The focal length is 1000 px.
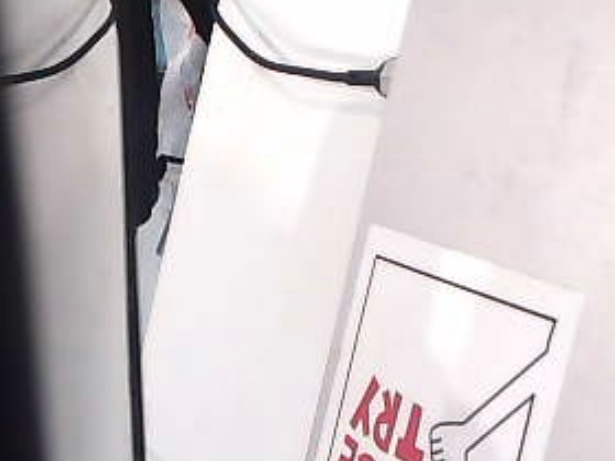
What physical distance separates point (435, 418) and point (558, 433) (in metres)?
0.04

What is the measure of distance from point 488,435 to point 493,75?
0.09 meters

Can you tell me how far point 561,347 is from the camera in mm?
233

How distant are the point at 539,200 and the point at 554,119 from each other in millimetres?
20

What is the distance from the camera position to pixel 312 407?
0.35 meters

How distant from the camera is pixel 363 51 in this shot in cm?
36.8

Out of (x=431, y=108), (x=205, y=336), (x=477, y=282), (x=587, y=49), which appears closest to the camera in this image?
(x=587, y=49)

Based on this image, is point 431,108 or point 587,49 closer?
point 587,49

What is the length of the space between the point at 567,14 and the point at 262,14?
22.6cm

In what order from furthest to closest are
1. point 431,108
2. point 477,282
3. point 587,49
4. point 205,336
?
point 205,336 → point 431,108 → point 477,282 → point 587,49

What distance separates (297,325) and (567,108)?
16.3cm

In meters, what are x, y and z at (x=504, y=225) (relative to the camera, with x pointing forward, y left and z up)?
(0.256, -0.048, 0.001)

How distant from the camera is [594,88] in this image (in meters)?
0.24

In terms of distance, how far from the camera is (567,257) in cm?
23.5

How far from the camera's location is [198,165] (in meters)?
0.49

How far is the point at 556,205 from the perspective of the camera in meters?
0.24

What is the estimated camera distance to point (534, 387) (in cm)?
23.8

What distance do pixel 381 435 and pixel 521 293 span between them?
66 mm

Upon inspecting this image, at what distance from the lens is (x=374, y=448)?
0.947 ft

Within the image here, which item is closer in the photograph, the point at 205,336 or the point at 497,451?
the point at 497,451

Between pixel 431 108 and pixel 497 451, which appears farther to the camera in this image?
pixel 431 108

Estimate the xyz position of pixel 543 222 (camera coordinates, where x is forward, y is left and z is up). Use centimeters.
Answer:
(24.3, -5.5, 0.2)

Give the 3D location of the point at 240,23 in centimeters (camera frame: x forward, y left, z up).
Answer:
(47.1, 3.2, 9.8)
